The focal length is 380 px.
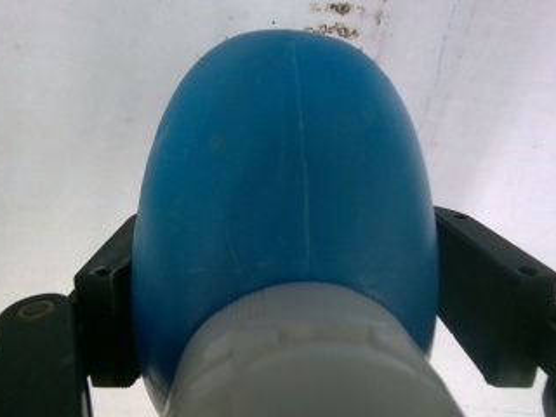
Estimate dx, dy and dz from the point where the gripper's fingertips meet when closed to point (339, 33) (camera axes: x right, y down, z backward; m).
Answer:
(0.029, -0.099, -0.088)

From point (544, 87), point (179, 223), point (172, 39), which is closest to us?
point (179, 223)

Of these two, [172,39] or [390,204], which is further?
[172,39]

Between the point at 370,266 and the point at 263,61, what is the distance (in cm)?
4.4

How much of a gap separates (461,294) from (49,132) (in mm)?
210

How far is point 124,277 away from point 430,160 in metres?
0.197

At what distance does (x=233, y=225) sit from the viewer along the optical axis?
6.7 centimetres

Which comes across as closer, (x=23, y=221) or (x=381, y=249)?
(x=381, y=249)

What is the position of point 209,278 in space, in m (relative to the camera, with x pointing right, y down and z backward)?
(-0.012, 0.012, -0.066)

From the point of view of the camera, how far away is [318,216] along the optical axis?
6.8cm

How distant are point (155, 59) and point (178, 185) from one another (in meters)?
0.154

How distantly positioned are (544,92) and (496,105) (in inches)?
1.12

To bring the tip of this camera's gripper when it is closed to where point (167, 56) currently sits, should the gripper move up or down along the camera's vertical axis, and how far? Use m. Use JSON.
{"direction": "up", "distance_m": 0.087}

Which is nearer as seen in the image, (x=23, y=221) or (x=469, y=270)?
(x=469, y=270)

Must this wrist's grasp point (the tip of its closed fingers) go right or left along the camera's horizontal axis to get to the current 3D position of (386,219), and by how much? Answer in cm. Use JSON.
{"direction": "right", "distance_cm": 1.7}

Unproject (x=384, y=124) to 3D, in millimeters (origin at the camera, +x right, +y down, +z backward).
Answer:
(21, -17, -76)

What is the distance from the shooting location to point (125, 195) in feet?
0.701

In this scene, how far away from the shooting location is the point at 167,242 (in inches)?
2.68

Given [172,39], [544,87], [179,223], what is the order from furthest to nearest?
[544,87]
[172,39]
[179,223]

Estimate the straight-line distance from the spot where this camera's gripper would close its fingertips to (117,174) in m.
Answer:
0.138

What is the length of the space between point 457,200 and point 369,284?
19.1 centimetres

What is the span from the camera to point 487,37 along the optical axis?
0.686ft

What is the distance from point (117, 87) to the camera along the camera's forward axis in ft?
0.648

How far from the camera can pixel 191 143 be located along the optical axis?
71 millimetres

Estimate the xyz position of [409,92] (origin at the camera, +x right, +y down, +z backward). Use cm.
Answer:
(7.3, -6.4, -21.3)

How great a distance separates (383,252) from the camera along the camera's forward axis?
7.1 cm

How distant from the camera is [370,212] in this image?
0.071 meters
